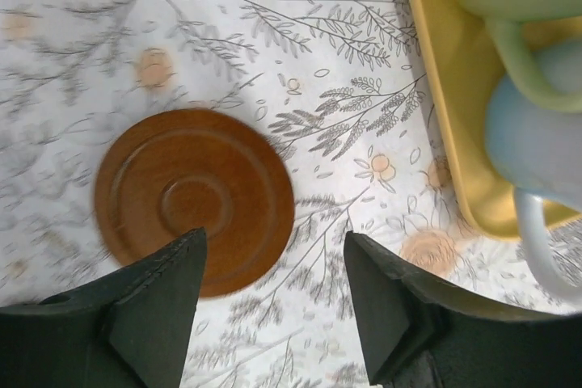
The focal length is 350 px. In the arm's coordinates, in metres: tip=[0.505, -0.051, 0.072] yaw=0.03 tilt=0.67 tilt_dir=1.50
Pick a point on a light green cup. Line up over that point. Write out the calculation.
Light green cup: at (537, 73)
Spot straight below the gripper: (268, 212)
Error right in the picture ≈ 0.118 m
Error up in the picture ≈ 0.072 m
Picture right, in the arm's axes = (cos(yaw), sin(yaw)) = (cos(0.03), sin(0.03)) = (1.000, 0.030)
Picture up, in the arm's axes = (-sin(yaw), cos(yaw)) = (-0.030, 1.000)
Move = error right × picture right + error up × picture up = 0.118 × (1.000, 0.030) + 0.072 × (-0.030, 1.000) = (0.116, 0.076) m
New position = tip + move = (0.505, -0.051) + (0.116, 0.076) = (0.621, 0.025) m
Distance to move = √(0.116² + 0.076²) = 0.139 m
Already lined up (within 0.02 m)? 0.139 ≥ 0.02, so no
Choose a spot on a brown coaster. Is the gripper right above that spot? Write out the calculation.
Brown coaster: at (194, 202)
Spot straight below the gripper: (268, 212)
Error right in the picture ≈ -0.042 m
Error up in the picture ≈ 0.006 m
Picture right, in the arm's axes = (cos(yaw), sin(yaw)) = (cos(0.03), sin(0.03)) = (1.000, 0.030)
Picture up, in the arm's axes = (-sin(yaw), cos(yaw)) = (-0.030, 1.000)
Move = error right × picture right + error up × picture up = -0.042 × (1.000, 0.030) + 0.006 × (-0.030, 1.000) = (-0.042, 0.005) m
New position = tip + move = (0.505, -0.051) + (-0.042, 0.005) = (0.463, -0.046) m
Distance to move = √((-0.042)² + 0.005²) = 0.042 m
Lined up (within 0.02 m)? 0.042 ≥ 0.02, so no
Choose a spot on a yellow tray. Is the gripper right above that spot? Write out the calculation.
Yellow tray: at (453, 121)
Spot straight below the gripper: (268, 212)
Error right in the picture ≈ 0.105 m
Error up in the picture ≈ 0.052 m
Picture right, in the arm's axes = (cos(yaw), sin(yaw)) = (cos(0.03), sin(0.03)) = (1.000, 0.030)
Picture up, in the arm's axes = (-sin(yaw), cos(yaw)) = (-0.030, 1.000)
Move = error right × picture right + error up × picture up = 0.105 × (1.000, 0.030) + 0.052 × (-0.030, 1.000) = (0.103, 0.055) m
New position = tip + move = (0.505, -0.051) + (0.103, 0.055) = (0.608, 0.004) m
Distance to move = √(0.103² + 0.055²) = 0.117 m
Lined up (within 0.02 m)? 0.117 ≥ 0.02, so no
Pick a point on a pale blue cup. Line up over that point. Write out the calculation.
Pale blue cup: at (558, 145)
Spot straight below the gripper: (268, 212)
Error right in the picture ≈ 0.126 m
Error up in the picture ≈ 0.041 m
Picture right, in the arm's axes = (cos(yaw), sin(yaw)) = (cos(0.03), sin(0.03)) = (1.000, 0.030)
Picture up, in the arm's axes = (-sin(yaw), cos(yaw)) = (-0.030, 1.000)
Move = error right × picture right + error up × picture up = 0.126 × (1.000, 0.030) + 0.041 × (-0.030, 1.000) = (0.125, 0.045) m
New position = tip + move = (0.505, -0.051) + (0.125, 0.045) = (0.630, -0.006) m
Distance to move = √(0.125² + 0.045²) = 0.133 m
Already lined up (within 0.02 m)? 0.133 ≥ 0.02, so no
